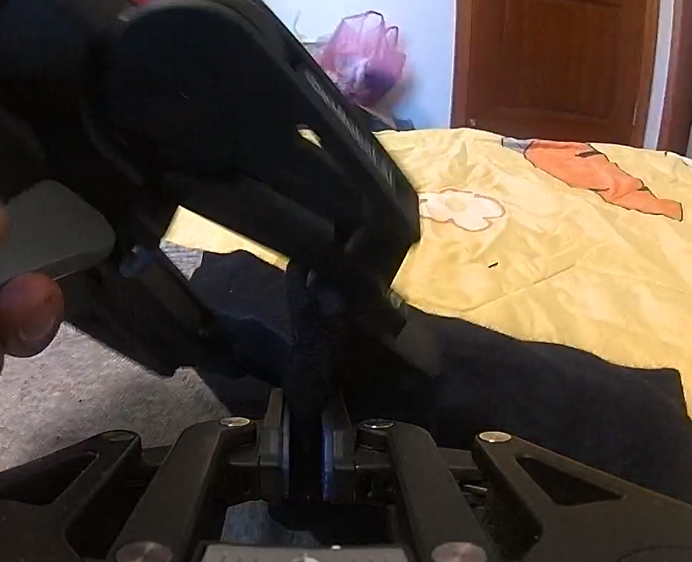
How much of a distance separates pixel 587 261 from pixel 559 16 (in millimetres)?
1918

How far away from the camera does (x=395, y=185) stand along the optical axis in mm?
102

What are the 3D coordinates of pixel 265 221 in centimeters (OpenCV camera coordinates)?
(-1.6, -1.2, 11.0)

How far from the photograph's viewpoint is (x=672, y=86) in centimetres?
92.9

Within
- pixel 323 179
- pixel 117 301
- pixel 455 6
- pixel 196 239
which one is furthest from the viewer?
pixel 455 6

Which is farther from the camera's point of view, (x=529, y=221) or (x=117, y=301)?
(x=529, y=221)

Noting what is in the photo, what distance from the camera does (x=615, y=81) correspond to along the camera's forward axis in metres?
1.880

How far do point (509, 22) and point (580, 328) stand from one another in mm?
1924

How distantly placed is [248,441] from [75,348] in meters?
0.166

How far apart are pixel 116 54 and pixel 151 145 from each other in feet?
0.067

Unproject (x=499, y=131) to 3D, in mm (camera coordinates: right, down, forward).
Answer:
(613, -584, 2010)

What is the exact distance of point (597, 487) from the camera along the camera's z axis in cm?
7.3

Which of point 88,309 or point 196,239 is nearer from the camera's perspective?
point 88,309

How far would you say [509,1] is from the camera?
1.760m

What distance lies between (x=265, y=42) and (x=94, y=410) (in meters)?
0.167

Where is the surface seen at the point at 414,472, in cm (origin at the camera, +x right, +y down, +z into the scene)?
(1.1, 3.0, 8.0)

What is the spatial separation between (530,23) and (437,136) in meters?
1.698

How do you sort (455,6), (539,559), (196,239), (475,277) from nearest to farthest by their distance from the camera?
(539,559)
(475,277)
(196,239)
(455,6)

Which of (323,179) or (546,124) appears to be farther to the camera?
(546,124)

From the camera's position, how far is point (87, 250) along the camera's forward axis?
0.102 metres

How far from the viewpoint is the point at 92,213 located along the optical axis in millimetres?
107

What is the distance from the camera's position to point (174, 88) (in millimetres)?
90

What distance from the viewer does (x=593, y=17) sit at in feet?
5.780
